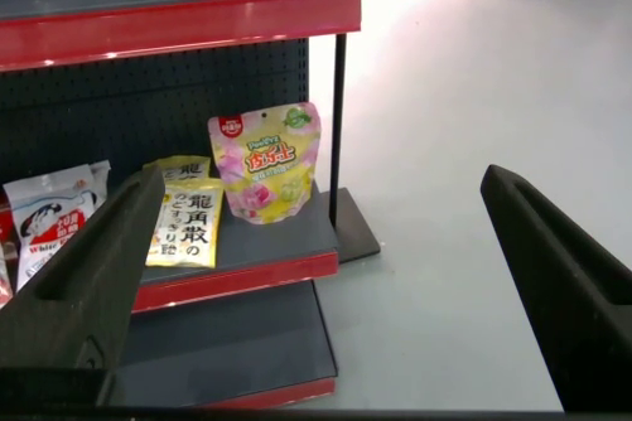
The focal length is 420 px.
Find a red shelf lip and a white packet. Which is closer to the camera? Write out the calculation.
Red shelf lip: at (10, 44), depth ≈ 35.1 cm
White packet: at (51, 198), depth ≈ 70.4 cm
Compare the depths: 35.1 < 70.4
Answer: red shelf lip
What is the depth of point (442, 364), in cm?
107.6
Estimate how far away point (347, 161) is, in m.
1.652
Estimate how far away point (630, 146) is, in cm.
175.6
